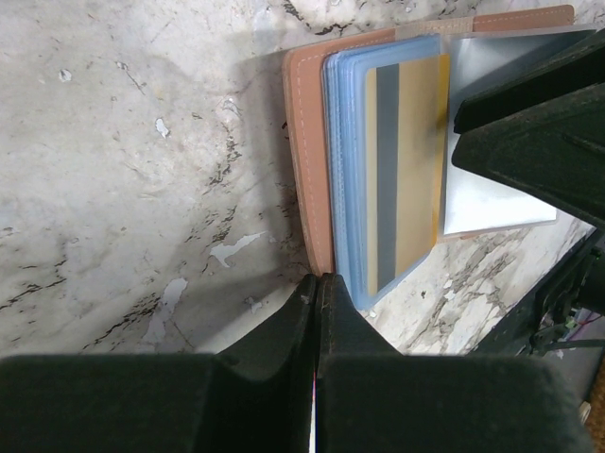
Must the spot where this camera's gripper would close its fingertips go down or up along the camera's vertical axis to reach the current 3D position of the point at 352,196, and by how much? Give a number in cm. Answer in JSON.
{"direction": "up", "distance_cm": 3.0}

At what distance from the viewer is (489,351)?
1.062 feet

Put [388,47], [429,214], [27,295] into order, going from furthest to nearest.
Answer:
1. [429,214]
2. [388,47]
3. [27,295]

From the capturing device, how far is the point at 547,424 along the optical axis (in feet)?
0.094

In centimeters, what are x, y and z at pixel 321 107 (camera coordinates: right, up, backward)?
(0.6, 3.6, -12.4)

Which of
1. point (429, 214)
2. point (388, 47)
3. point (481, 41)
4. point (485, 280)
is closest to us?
point (388, 47)

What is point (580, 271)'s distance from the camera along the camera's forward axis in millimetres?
386

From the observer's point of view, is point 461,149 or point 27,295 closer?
point 27,295

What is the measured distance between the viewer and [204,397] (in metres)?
0.033

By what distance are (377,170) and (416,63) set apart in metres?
0.039

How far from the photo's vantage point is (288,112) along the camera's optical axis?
4.82 inches

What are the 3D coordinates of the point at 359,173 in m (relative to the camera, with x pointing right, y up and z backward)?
(0.019, 0.018, -0.134)

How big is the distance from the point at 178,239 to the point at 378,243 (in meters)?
0.072

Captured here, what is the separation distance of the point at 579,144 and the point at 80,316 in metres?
0.157

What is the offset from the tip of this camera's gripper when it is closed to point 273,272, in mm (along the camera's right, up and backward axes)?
(-17, 4, -4)

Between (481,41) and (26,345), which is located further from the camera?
(481,41)

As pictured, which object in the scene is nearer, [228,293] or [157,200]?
[157,200]

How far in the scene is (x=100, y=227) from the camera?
11.1cm

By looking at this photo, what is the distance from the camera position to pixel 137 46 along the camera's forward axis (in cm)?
10.3

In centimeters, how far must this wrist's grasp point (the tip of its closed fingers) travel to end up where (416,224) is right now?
5.1

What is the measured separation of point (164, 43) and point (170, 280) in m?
0.066

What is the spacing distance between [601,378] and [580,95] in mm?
787

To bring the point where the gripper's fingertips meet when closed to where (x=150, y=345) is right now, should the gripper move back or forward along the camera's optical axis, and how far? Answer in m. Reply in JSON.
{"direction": "back", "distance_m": 0.018}

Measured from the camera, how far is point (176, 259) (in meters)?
0.127

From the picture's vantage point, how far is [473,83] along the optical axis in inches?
6.24

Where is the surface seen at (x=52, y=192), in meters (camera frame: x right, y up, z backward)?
(-0.059, 0.008, -0.102)
